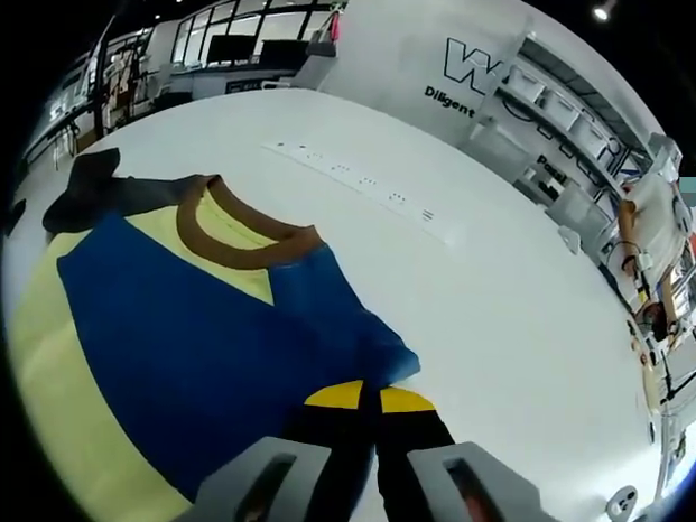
What is the depth value of the spot at (x=351, y=143)?
=> 37.8 cm
From this vantage point, how far off is the spot at (x=367, y=245)?
=> 20.4 cm
At what distance from the camera does the spot at (x=525, y=164) appear?
=> 118.0 cm
how far away is the spot at (x=182, y=272) from the camera in this shot
=> 12.8 cm
What's the z-distance of the spot at (x=374, y=211) from the camera?
=> 24.5 cm
Compute the depth of the spot at (x=424, y=448) in camera coordinates.
=> 5.4 cm
